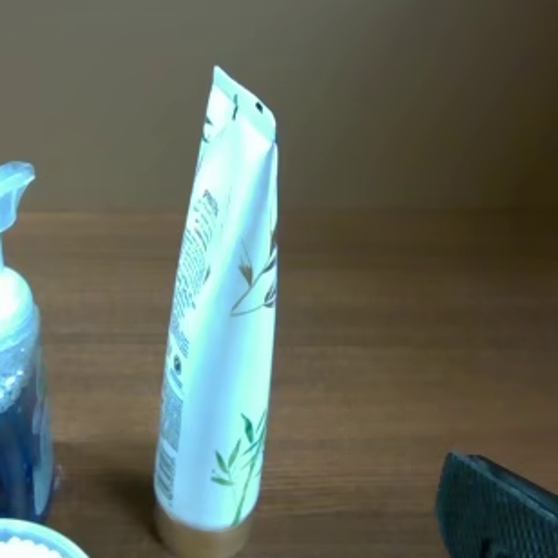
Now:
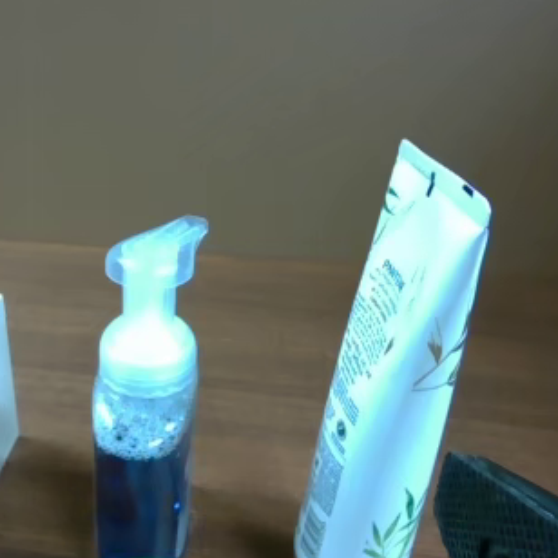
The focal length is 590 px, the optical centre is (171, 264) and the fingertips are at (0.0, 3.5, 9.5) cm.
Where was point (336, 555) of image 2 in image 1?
[187, 487]
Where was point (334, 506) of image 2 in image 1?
[179, 440]
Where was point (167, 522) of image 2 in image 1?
[21, 481]
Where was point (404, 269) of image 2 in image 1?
[219, 196]
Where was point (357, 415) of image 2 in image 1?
[188, 347]
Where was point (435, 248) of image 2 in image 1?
[238, 169]
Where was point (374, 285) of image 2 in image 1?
[197, 216]
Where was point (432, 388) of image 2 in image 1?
[250, 311]
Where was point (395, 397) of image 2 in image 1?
[218, 324]
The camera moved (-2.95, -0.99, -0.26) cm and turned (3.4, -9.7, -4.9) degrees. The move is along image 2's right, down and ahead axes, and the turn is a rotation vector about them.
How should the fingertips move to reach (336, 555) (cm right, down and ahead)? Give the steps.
Match in image 1: (187, 487)
Lens distortion: small
With the camera's turn undone = (187, 487) rotated by (-3.4, 9.7, 4.9) degrees = (268, 537)
Disparity in x = 268 - 336 = -68 px
Pixels from centre = 268 - 171 = 97 px
Depth = (focal length * move right - pixels from centre * move ahead) / disparity = (590 * (-2.95) - 97 * (-0.26)) / (-68) = (-1740.5 - (-25.22)) / (-68) = -1715.28 / (-68) = 25.2 cm
Right of the camera = (x - centre x) * depth / focal length = (336 - 171) * 25.2 / 590 = 7.0 cm
Down from the camera = (y - centre y) * depth / focal length = (555 - 264) * 25.2 / 590 = 12.4 cm
From the fingertips = (right, down, depth) - fingertips = (7.0, 12.4, 25.2) - (0.0, 3.5, 9.5) = (7.0, 8.9, 15.7) cm
Between the fingers? no
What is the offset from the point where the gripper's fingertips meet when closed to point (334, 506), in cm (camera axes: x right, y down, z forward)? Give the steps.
Match in image 1: (179, 440)
Lens distortion: small
With the camera's turn undone = (179, 440) rotated by (-3.4, 9.7, 4.9) degrees = (264, 486)
Disparity in x = 264 - 334 = -70 px
Pixels from centre = 264 - 171 = 93 px
Depth = (focal length * move right - pixels from centre * move ahead) / disparity = (590 * (-2.95) - 93 * (-0.26)) / (-70) = (-1740.5 - (-24.18)) / (-70) = -1716.32 / (-70) = 24.5 cm
Right of the camera = (x - centre x) * depth / focal length = (334 - 171) * 24.5 / 590 = 6.8 cm
Down from the camera = (y - centre y) * depth / focal length = (506 - 264) * 24.5 / 590 = 10.0 cm
From the fingertips = (right, down, depth) - fingertips = (6.8, 10.0, 24.5) - (0.0, 3.5, 9.5) = (6.8, 6.5, 15.0) cm
Between the fingers? no
